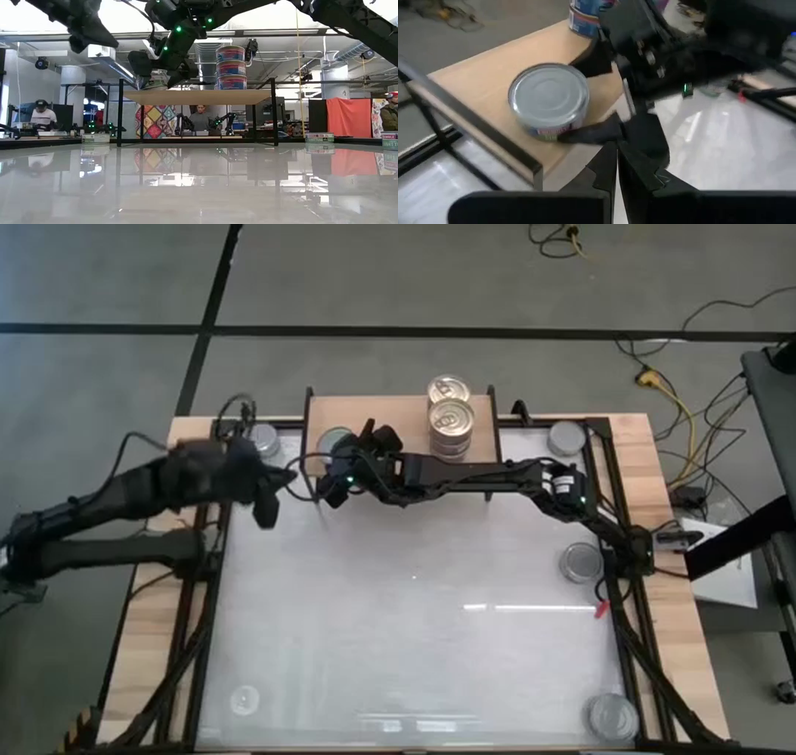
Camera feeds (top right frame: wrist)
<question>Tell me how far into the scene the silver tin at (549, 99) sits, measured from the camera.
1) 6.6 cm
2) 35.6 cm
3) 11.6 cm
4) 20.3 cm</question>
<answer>4</answer>
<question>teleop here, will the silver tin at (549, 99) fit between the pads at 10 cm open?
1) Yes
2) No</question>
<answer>1</answer>
